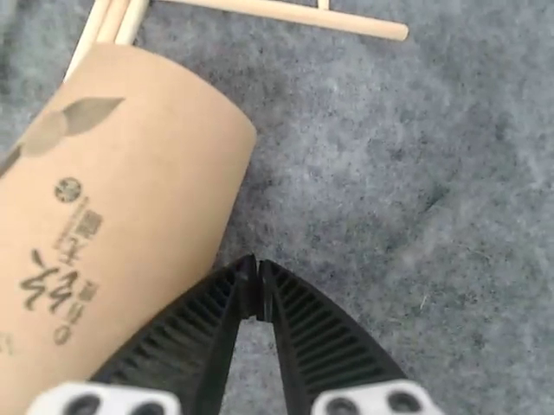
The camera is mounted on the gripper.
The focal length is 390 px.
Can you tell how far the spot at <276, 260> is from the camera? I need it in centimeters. 14.8
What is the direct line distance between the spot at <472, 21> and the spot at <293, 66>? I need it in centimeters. 7.2
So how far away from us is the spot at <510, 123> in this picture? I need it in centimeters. 15.3
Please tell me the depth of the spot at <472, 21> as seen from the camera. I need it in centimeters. 15.2
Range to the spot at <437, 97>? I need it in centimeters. 15.2
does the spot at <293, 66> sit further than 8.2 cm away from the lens yes
